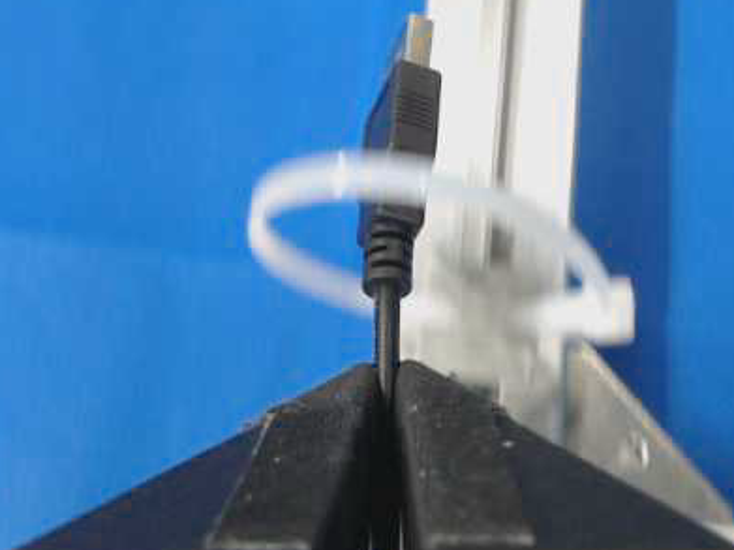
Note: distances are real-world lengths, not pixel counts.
Euclidean distance the point at [434, 295] to the point at [213, 406] - 54 mm
the point at [470, 121] range from camera - 224 mm
closest between the point at [434, 295] and the point at [183, 128] - the point at [434, 295]
distance camera to the point at [213, 406] - 230 mm
camera depth of the point at [151, 250] - 245 mm
depth at the point at [122, 271] - 243 mm
